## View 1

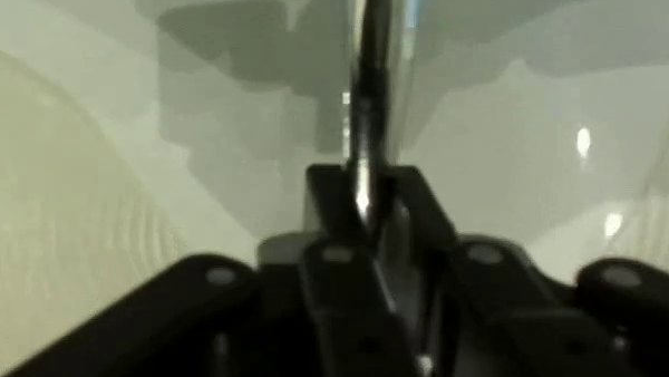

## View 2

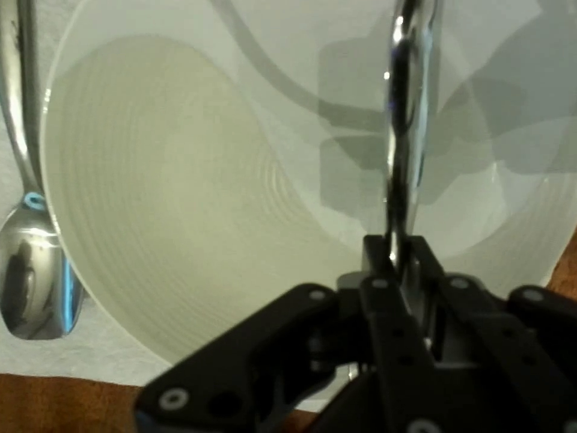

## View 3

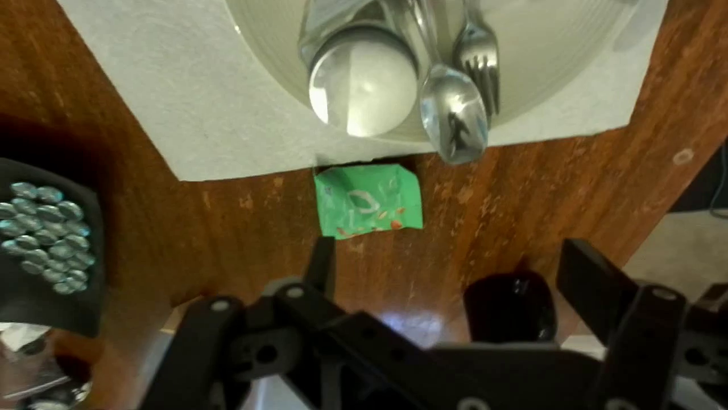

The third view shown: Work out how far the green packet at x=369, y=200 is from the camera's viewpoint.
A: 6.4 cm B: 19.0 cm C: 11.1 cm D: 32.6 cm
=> D
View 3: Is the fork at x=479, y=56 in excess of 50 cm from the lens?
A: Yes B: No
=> B
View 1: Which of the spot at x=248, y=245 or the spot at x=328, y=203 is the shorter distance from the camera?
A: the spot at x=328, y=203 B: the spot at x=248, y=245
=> A
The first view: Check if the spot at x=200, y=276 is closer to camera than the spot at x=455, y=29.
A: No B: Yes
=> B
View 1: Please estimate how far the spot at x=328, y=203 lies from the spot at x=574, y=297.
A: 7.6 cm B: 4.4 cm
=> B
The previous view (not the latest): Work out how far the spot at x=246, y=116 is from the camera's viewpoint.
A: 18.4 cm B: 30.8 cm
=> A
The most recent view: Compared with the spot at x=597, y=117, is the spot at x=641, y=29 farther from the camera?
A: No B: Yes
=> A
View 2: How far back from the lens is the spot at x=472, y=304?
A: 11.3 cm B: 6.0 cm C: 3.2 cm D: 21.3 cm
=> A
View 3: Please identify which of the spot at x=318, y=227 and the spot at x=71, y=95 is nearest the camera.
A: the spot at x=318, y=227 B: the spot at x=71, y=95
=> B
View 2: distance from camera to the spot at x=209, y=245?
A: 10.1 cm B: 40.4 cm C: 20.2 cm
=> C
